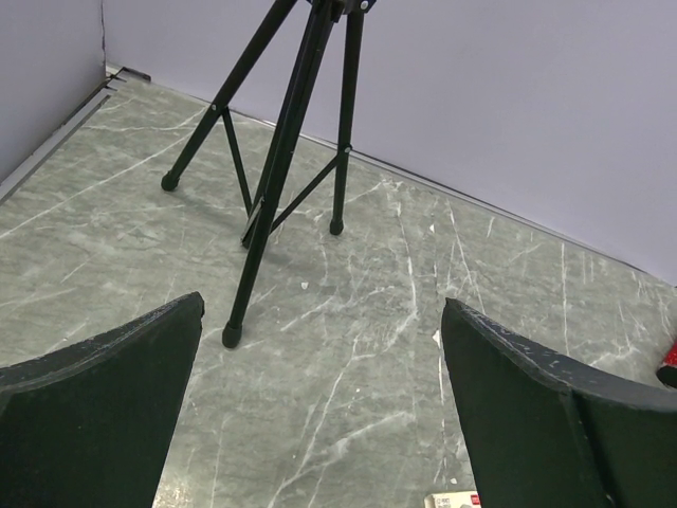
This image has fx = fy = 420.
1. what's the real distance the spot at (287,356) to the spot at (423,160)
~17.4 in.
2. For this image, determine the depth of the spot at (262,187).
~16.5 in.
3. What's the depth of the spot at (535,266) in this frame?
~26.8 in.
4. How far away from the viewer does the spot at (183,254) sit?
~18.1 in.
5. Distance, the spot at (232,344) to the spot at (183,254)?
~4.8 in.
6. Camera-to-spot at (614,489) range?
~2.4 in.
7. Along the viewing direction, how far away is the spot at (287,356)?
~16.9 in.
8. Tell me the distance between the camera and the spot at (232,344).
~16.1 in.
